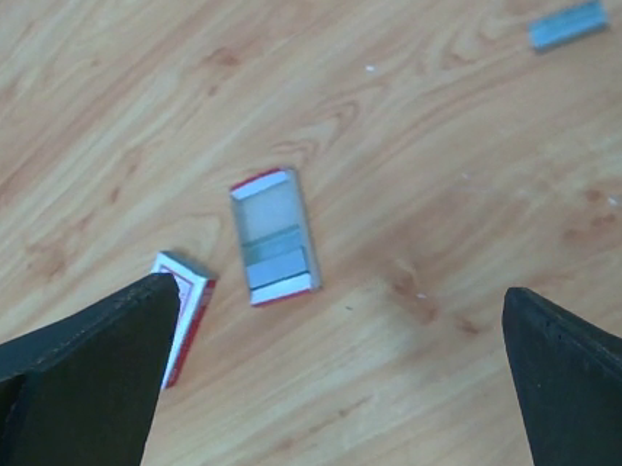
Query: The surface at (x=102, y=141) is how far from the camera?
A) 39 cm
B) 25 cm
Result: A) 39 cm
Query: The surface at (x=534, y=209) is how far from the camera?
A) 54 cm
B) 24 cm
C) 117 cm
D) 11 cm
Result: B) 24 cm
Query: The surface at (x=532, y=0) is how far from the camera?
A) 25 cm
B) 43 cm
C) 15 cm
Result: A) 25 cm
